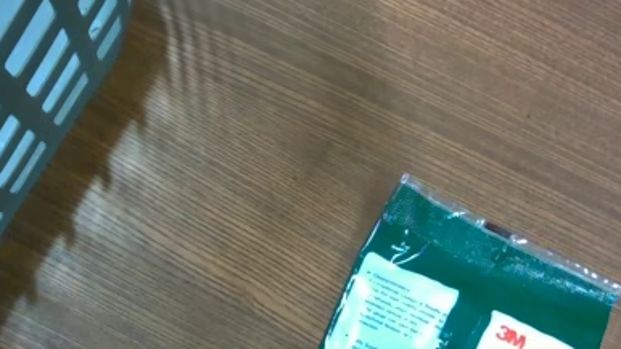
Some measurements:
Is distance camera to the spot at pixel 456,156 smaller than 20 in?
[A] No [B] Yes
B

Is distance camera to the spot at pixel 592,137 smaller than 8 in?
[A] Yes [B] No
B

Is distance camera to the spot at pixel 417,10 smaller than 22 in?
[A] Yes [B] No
A

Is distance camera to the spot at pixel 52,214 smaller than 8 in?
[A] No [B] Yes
A

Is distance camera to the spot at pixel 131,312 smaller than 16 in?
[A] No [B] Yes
B

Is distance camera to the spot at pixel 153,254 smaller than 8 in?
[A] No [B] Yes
A

